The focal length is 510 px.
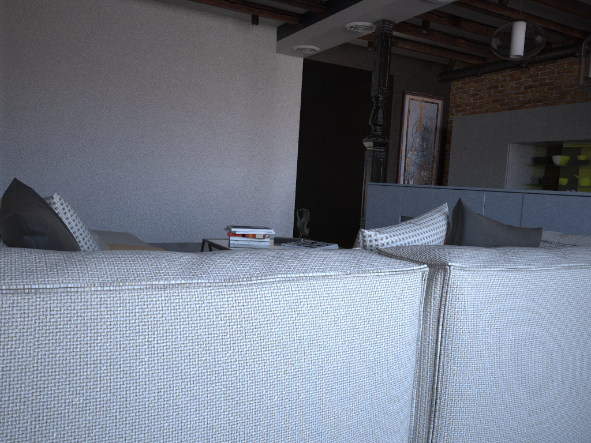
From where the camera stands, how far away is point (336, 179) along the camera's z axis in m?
8.70

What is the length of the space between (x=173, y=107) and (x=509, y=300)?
17.5ft

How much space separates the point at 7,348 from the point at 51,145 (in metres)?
5.24

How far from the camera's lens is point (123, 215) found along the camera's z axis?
5795 mm

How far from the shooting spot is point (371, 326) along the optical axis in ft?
3.32

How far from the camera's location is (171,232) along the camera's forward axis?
19.9 ft

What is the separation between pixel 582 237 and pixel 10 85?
17.3 feet

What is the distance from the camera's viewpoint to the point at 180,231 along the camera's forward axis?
6125 mm

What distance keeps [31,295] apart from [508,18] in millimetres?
5675

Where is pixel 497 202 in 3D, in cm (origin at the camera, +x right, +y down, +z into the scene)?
(137, -15, 347)

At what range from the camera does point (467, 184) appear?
6679 millimetres

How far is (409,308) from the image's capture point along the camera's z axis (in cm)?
107

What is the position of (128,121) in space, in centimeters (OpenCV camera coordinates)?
(-187, -115, 572)

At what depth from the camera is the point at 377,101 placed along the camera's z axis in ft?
16.3

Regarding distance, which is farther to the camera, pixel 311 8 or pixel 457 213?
pixel 311 8

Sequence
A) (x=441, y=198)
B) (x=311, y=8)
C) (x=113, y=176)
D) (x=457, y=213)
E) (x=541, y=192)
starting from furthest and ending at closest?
(x=113, y=176) > (x=311, y=8) > (x=441, y=198) > (x=541, y=192) > (x=457, y=213)

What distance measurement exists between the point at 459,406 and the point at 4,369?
0.91 metres

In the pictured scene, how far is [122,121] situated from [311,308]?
17.3 ft

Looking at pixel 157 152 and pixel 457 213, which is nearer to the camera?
pixel 457 213

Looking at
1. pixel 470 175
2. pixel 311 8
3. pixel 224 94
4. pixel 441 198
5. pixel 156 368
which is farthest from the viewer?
pixel 470 175

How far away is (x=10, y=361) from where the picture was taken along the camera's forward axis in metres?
0.71

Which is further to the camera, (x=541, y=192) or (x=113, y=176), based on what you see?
(x=113, y=176)

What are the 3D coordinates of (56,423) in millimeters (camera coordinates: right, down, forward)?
(-341, 283, 730)
